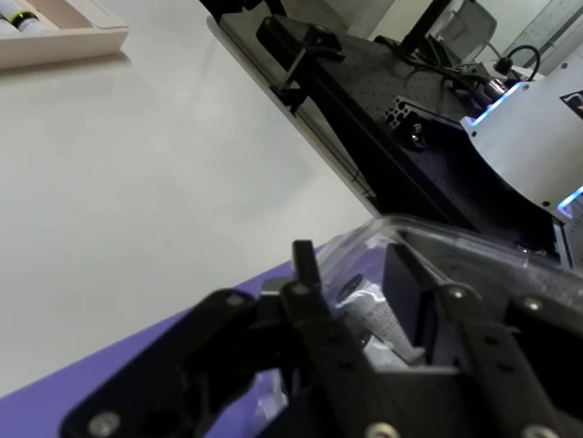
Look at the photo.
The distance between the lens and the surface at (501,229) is 48cm.
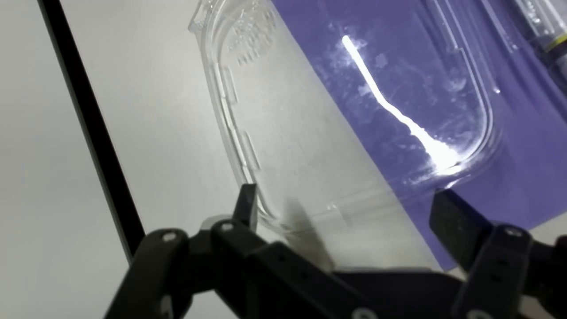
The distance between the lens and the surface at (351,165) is 20cm.
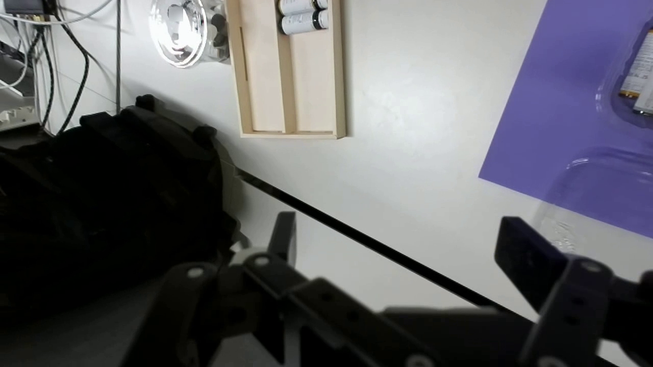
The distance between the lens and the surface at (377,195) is 53cm.
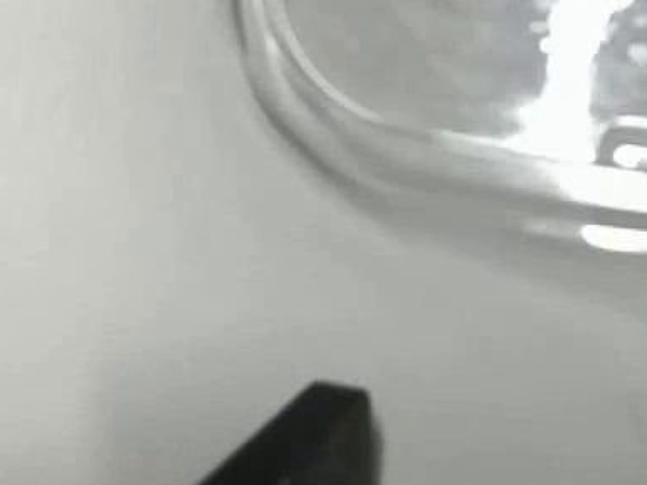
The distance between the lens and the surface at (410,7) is 16cm.
